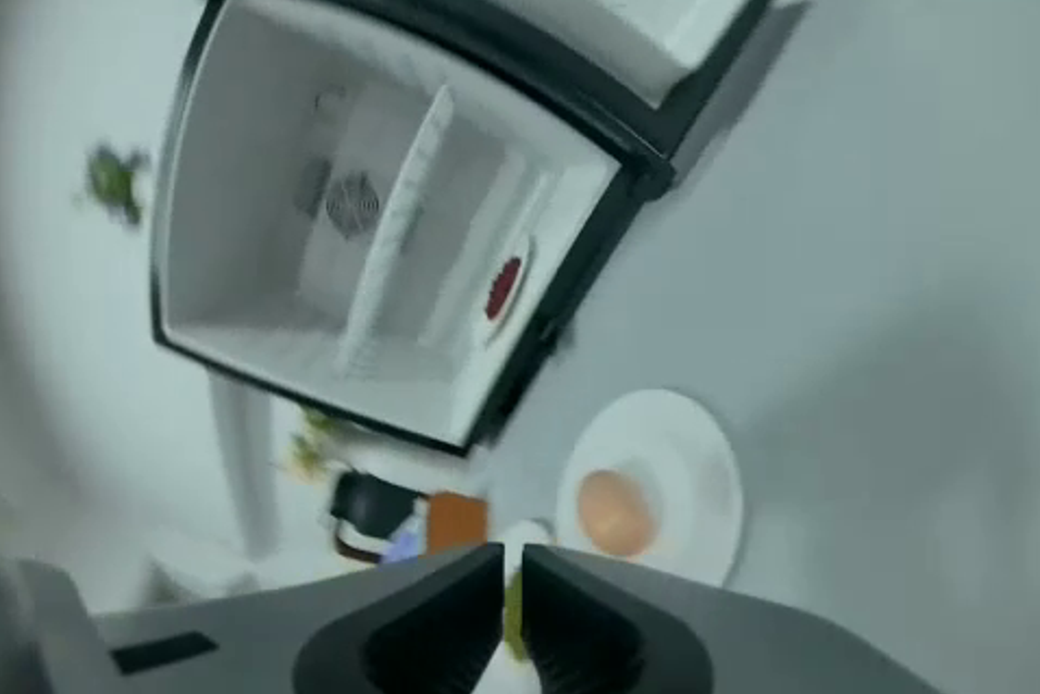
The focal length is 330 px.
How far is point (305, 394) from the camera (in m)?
0.365
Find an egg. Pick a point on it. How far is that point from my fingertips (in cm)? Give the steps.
Where the fingertips would meet: at (499, 544), depth ≈ 10.7 cm
Egg: at (616, 521), depth ≈ 16.8 cm
Forward = object depth - fingertip depth = 16.8 - 10.7 = 6.1 cm
Right of the fingertips ≈ 6.0 cm
Down from the fingertips ≈ 1.8 cm
Straight-line distance = sqrt(forward^2 + right^2 + down^2) = sqrt(6.1^2 + 6.0^2 + 1.8^2) = 8.7 cm
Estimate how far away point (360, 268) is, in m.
0.481
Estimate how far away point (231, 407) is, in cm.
98.3
